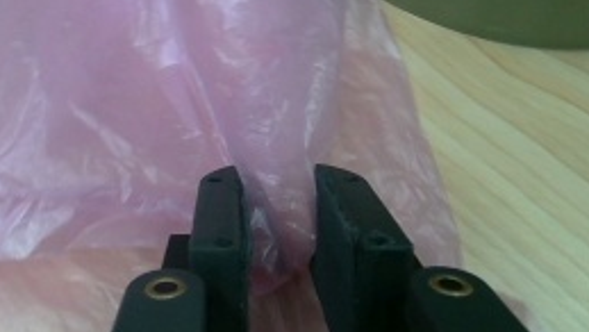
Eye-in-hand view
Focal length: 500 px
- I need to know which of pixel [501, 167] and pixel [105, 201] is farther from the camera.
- Pixel [501, 167] lies farther out.
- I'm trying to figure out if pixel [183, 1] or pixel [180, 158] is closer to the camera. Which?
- Pixel [180, 158] sits closer.
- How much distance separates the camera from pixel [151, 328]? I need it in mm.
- I'd estimate 59 mm.
